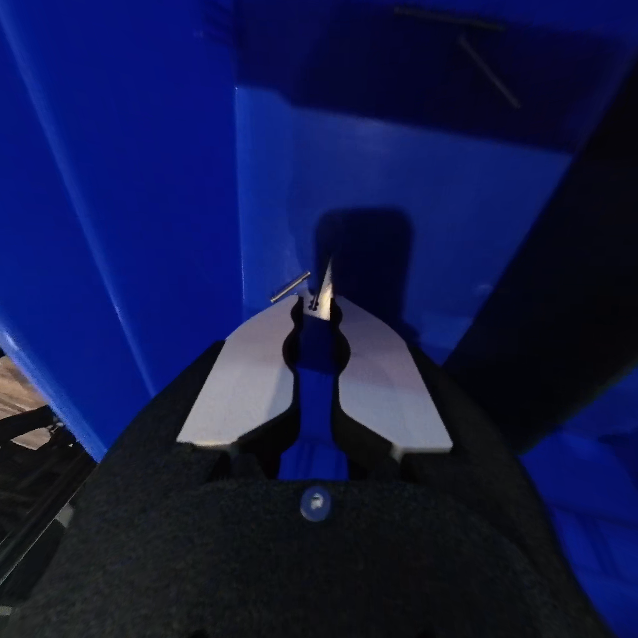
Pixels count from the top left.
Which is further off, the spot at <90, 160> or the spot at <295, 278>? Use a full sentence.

Of the spot at <90, 160> and the spot at <295, 278>, the more remote from the camera is the spot at <295, 278>.

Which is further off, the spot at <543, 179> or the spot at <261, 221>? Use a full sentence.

Of the spot at <543, 179> and the spot at <261, 221>, the more remote from the camera is the spot at <261, 221>.

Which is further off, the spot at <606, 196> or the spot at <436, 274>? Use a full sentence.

Of the spot at <606, 196> and the spot at <436, 274>, the more remote from the camera is the spot at <436, 274>.

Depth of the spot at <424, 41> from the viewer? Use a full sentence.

The camera is separated from the spot at <424, 41> by 9.0 cm.

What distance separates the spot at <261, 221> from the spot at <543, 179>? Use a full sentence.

The distance of the spot at <261, 221> from the spot at <543, 179> is about 12.3 cm.

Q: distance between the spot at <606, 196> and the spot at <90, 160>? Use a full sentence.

The spot at <606, 196> and the spot at <90, 160> are 14.7 cm apart.

